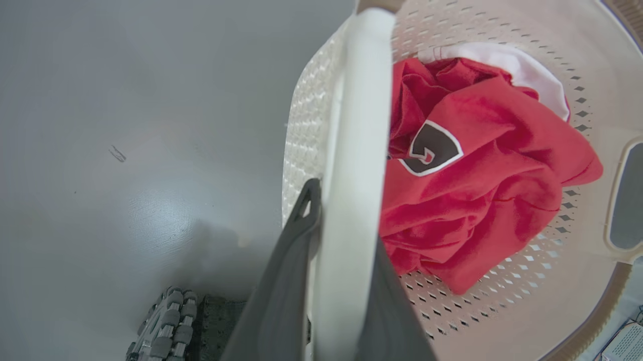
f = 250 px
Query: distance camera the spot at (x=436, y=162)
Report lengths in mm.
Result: 169 millimetres.
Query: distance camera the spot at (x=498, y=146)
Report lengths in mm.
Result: 188 millimetres.
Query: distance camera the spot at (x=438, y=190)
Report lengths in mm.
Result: 180 millimetres.
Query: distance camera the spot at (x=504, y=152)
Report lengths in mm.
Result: 186 millimetres.
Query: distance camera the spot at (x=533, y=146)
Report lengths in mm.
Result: 180 millimetres.
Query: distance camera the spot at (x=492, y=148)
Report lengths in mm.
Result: 182 millimetres.
